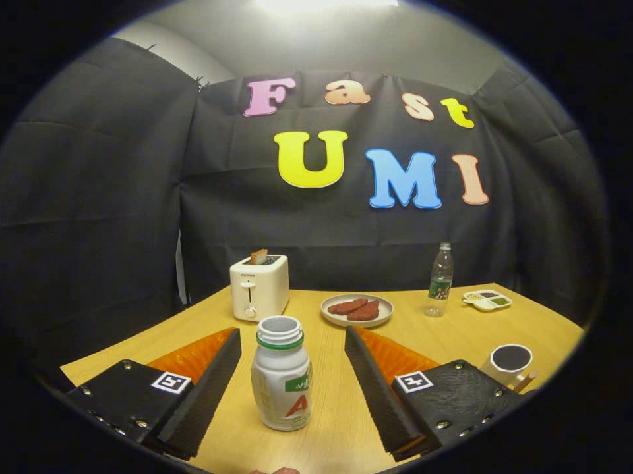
> Would you say the wooden table seen at (450, 329) sits under 0.2 m away from the camera? Yes or no?
no
> How much distance lies between the point at (217, 311) and the point at (359, 229), point to point? No need to be exact.
around 0.60 m
> Please identify which of the white toaster seen at (258, 286) and the point at (449, 138) is nearest the camera.
the white toaster seen at (258, 286)
> Estimate the camera's range to the point at (415, 384). No need to be exact.
around 0.06 m
> Depth to the point at (438, 245), please. No need to be exact.
around 0.84 m
> Could you check if the point at (256, 230) is closer to the camera than 1.6 m? Yes or no?
yes
